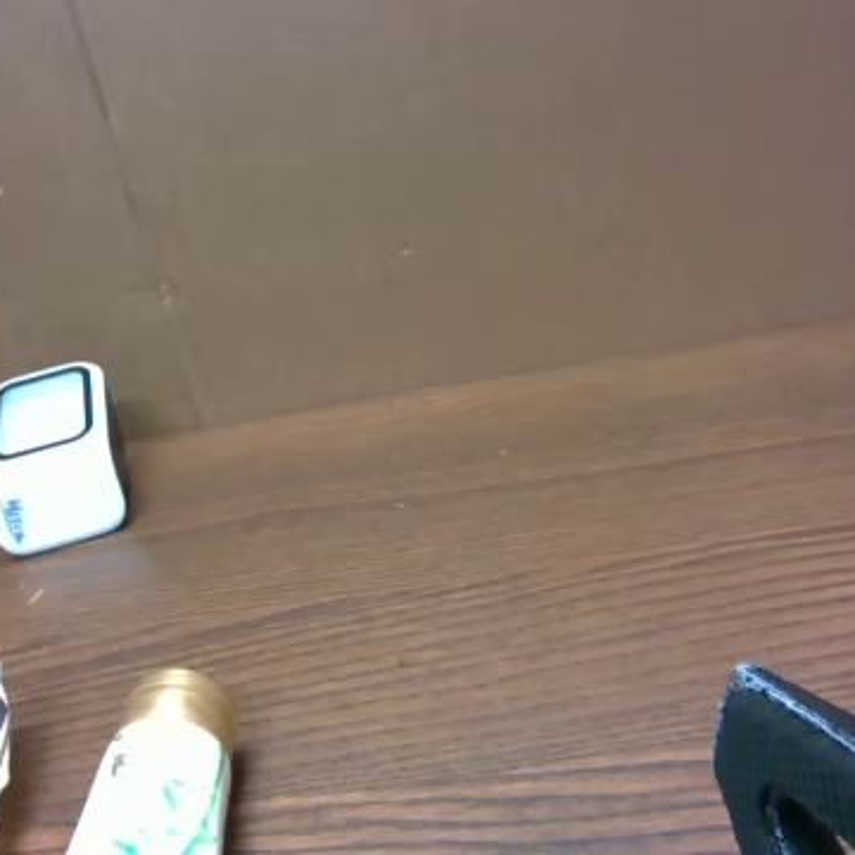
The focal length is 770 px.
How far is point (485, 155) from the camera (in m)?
0.569
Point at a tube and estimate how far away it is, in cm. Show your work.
Position in the image: (160, 794)
Endpoints: (104, 758), (229, 775)
Span in the image = sqrt((229 - 104)^2 + (775 - 758)^2) = 126 px
Actual span: about 4.7 cm
Distance = focal length * actual span / span in the image = 770 * 4.7 / 126 = 28.7 cm
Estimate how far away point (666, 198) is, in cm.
57.7
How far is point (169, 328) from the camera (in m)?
0.637
